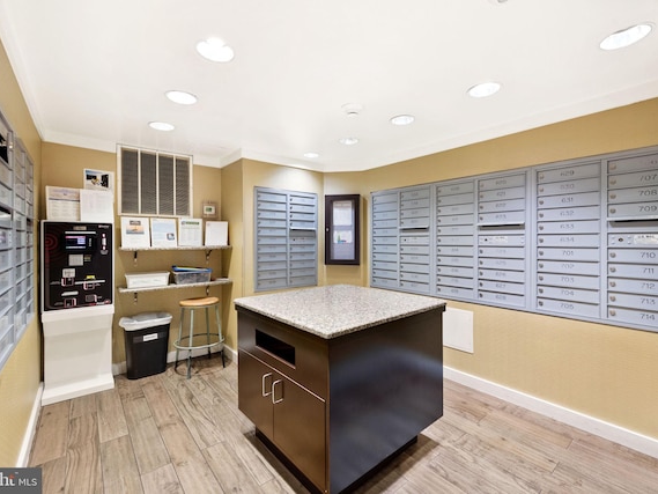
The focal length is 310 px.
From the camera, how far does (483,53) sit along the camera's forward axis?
5.52 ft

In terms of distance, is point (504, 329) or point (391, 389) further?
point (504, 329)

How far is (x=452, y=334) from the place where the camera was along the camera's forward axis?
3.05m

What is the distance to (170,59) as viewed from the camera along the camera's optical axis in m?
1.75

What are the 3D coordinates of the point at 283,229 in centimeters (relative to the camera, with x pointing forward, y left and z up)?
(370, 54, 21)

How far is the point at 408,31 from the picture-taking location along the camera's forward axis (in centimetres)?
151

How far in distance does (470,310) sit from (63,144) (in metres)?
4.16

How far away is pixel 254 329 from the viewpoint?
2.01 m

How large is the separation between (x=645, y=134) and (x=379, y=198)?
7.47 ft

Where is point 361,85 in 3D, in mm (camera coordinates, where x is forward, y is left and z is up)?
(2021, -213, 1059)

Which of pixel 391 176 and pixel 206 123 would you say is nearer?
pixel 206 123

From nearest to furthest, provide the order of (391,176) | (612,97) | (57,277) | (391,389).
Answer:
(391,389)
(612,97)
(57,277)
(391,176)

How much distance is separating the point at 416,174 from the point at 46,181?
3617 mm

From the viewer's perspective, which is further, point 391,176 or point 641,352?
point 391,176

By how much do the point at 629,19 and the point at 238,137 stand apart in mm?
2785

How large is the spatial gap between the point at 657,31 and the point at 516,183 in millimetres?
1207

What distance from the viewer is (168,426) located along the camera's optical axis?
7.60ft

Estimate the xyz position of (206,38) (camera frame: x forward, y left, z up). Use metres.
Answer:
(1.57, 0.62, 1.05)

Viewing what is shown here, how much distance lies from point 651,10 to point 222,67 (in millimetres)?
2114

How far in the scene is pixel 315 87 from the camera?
6.72 feet

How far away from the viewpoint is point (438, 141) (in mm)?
3127

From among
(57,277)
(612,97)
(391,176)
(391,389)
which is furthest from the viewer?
(391,176)

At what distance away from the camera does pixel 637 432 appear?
2038mm
